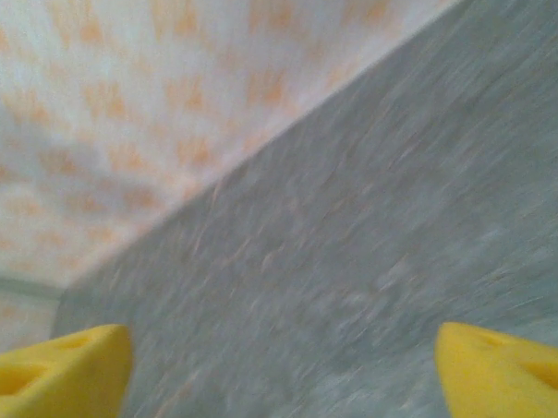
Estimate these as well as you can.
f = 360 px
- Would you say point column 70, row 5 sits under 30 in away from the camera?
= yes
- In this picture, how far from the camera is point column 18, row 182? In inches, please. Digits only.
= 20.9
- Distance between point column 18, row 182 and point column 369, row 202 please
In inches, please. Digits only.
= 20.4
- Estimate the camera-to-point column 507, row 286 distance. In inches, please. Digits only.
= 8.1
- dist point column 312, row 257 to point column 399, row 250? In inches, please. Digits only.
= 3.3
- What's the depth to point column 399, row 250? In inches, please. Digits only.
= 10.4
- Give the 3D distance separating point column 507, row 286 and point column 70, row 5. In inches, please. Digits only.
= 16.8
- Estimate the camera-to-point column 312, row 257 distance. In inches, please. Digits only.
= 12.6
